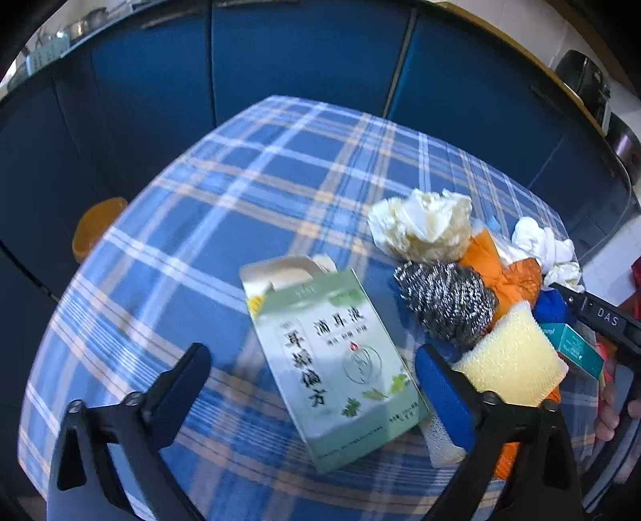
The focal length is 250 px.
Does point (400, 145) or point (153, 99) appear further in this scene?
point (153, 99)

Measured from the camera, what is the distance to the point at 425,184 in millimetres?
223

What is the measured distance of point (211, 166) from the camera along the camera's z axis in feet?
0.651

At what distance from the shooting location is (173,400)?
70 millimetres

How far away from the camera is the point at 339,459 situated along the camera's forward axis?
0.258ft

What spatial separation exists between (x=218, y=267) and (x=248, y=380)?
0.071m

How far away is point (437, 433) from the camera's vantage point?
0.299 ft

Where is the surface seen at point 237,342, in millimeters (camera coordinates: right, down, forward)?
(-41, 36, 123)

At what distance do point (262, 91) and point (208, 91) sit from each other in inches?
4.89

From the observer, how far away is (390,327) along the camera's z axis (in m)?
0.139

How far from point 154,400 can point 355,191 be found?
0.198 m

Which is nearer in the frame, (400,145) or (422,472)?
(422,472)

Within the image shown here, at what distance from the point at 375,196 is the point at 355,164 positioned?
0.158ft

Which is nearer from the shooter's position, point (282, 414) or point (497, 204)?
point (282, 414)

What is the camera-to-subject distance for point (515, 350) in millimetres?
88

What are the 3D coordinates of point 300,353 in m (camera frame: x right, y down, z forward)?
(-0.006, 0.033, 0.099)

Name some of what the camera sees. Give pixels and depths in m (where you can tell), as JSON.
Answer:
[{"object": "pale green carton", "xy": [331, 360], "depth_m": 0.099}, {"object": "steel scourer", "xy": [447, 304], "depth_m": 0.113}, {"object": "cream paper wad", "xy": [420, 224], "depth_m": 0.127}, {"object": "yellow sponge", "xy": [517, 357], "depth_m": 0.087}, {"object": "orange stool", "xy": [95, 224]}, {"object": "orange net", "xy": [505, 271]}]

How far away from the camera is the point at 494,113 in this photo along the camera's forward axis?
0.344m
